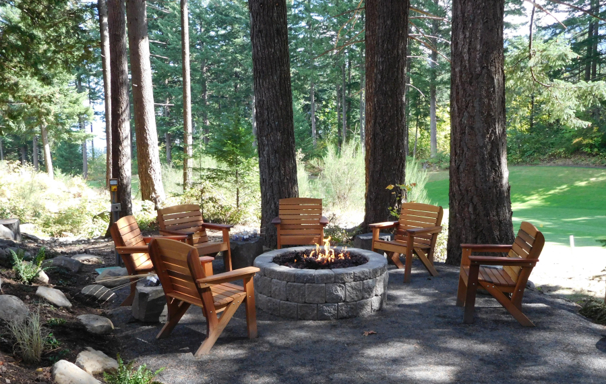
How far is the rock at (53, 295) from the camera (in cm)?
421.5
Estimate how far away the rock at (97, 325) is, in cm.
384.4
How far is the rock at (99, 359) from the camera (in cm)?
305.9
